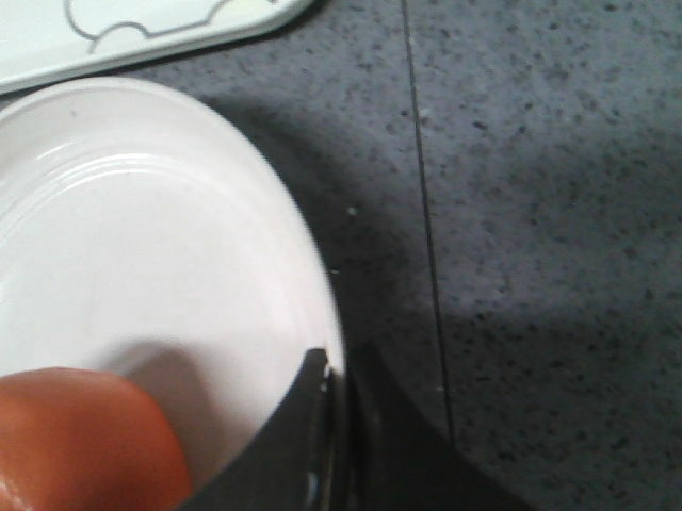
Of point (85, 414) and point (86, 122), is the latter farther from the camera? Yes.
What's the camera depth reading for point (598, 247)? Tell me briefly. About 14.3 cm.
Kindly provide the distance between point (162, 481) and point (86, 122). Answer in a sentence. I'd say 11.1 cm.
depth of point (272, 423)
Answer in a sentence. Point (272, 423) sits about 8.3 cm away.
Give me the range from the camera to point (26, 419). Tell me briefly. Approximately 11.4 cm.
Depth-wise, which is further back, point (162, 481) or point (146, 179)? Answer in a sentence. The farther one is point (146, 179).
